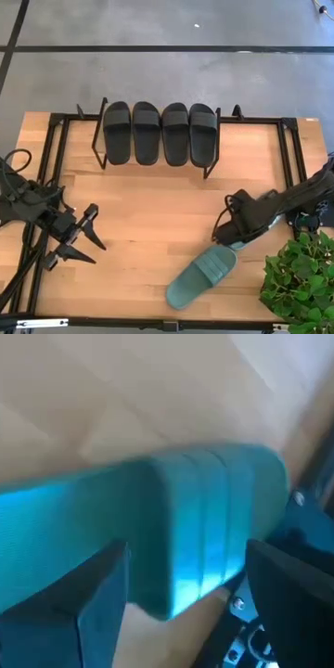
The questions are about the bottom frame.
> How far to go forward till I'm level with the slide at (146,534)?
3.0 in
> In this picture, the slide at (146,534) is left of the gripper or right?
left
